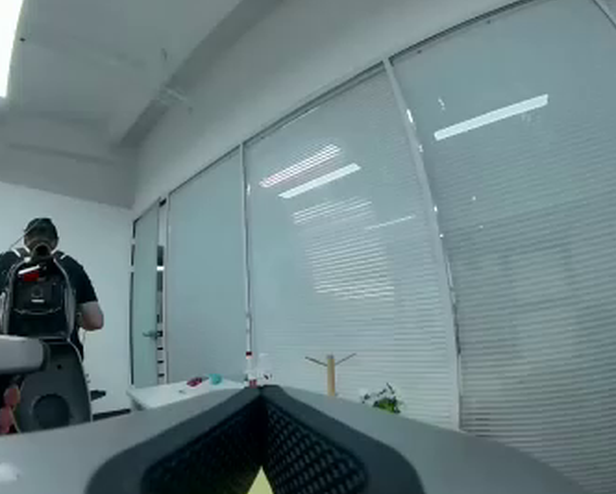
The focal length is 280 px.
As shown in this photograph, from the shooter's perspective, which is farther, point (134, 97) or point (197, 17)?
point (134, 97)

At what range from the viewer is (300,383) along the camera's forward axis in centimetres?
137.6

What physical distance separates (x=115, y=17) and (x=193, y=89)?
1.030 m

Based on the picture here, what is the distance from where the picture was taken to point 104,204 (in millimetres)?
2846

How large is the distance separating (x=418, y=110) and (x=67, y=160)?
3.645m

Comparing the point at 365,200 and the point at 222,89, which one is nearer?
the point at 365,200

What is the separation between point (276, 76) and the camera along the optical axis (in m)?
1.777

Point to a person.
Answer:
[37,291]

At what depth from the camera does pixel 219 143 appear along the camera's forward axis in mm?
2074

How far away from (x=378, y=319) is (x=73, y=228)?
3.279 meters

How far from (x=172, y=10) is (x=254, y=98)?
105.9cm

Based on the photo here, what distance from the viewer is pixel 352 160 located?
1375mm

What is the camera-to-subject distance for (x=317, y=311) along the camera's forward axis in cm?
138.1

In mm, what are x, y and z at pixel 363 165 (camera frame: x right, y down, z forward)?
(273, -394, 1334)

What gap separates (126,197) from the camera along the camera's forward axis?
10.112 feet

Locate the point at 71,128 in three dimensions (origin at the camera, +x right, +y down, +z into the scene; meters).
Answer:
(-2.891, -1.513, 2.601)

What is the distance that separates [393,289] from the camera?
1.178m

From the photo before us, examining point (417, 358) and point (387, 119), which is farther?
point (387, 119)
